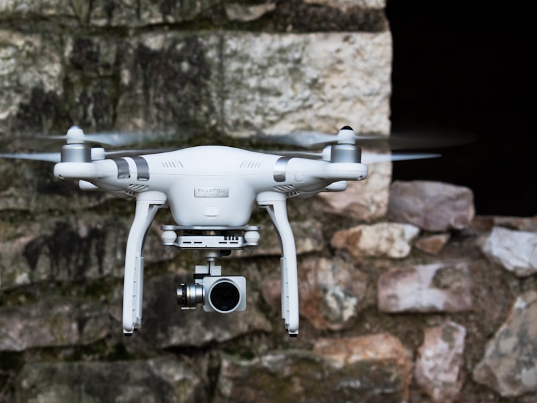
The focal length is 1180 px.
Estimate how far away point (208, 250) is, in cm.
112.9
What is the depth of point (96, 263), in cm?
155.6
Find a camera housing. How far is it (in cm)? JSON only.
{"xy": [214, 294], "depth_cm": 112.5}
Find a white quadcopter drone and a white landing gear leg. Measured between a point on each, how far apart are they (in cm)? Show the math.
White quadcopter drone: at (211, 205), depth ≈ 110.9 cm
White landing gear leg: at (136, 259), depth ≈ 111.4 cm
Offset in the image plane ≈ 8.7 cm
Depth offset = 111.4 - 110.9 = 0.5 cm
Straight-line distance = √(offset in the image plane² + depth offset²) = √(8.7² + 0.5²) = 8.7 cm
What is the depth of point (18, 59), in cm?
155.3
